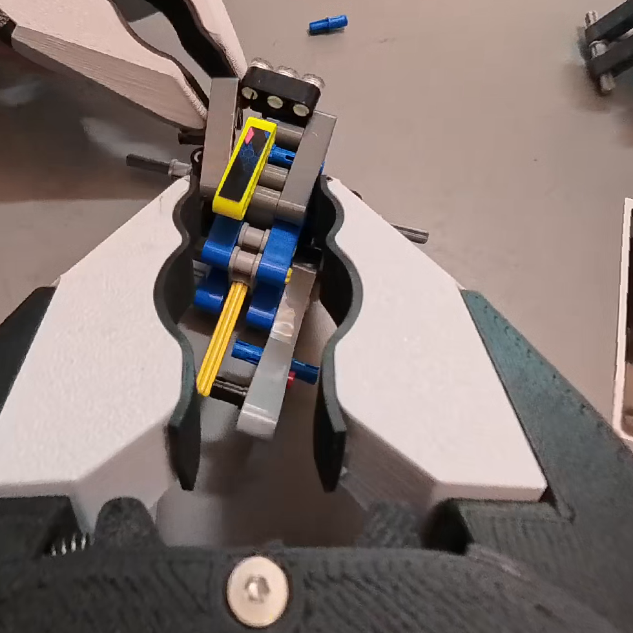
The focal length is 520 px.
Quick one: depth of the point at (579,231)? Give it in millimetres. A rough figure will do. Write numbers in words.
one hundred ninety-two millimetres

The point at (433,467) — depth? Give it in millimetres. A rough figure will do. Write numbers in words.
seventy-one millimetres

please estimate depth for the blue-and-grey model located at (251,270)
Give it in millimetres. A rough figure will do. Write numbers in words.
one hundred thirty-eight millimetres

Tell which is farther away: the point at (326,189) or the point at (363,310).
the point at (326,189)

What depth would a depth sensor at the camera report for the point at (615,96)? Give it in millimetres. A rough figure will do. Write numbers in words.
two hundred twelve millimetres

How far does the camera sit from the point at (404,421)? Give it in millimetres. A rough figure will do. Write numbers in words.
seventy-five millimetres

